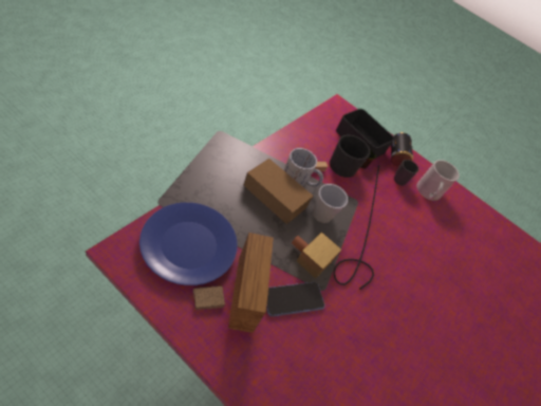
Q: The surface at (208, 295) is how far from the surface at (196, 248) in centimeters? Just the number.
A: 13
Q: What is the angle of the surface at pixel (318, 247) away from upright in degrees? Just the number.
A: 90
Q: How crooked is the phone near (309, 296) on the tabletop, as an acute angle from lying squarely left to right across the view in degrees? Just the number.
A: 14
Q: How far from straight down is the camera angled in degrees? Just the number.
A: 40
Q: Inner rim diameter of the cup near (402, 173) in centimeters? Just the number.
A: 6
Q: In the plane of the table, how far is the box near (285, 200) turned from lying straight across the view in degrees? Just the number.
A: 42
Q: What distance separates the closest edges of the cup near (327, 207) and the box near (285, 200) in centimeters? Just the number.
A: 1
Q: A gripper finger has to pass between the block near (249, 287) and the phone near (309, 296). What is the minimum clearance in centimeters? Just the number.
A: 1
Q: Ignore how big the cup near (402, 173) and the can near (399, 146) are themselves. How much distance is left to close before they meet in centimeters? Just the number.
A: 3
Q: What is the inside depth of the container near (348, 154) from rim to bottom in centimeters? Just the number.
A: 9
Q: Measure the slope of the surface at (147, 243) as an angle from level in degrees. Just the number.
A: 21
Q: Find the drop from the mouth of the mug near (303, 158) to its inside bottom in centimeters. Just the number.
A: 10
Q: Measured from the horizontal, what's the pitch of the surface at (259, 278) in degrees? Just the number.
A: 0
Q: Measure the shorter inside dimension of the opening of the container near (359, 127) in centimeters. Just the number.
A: 11
